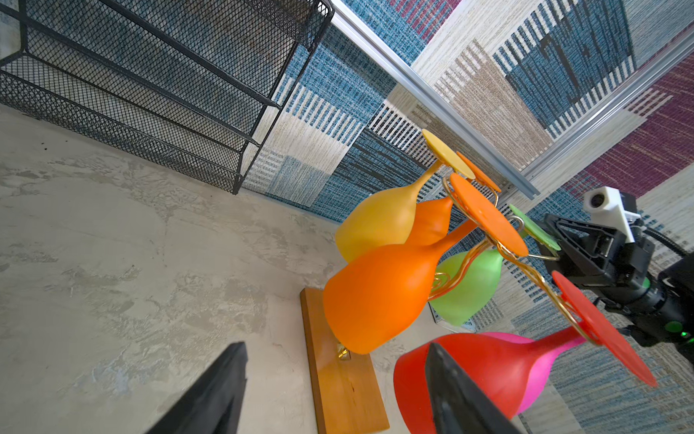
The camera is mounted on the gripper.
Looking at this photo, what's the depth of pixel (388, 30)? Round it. 18 inches
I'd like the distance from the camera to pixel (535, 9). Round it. 20 inches
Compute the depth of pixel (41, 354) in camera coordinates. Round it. 9 inches
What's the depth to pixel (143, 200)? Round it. 16 inches
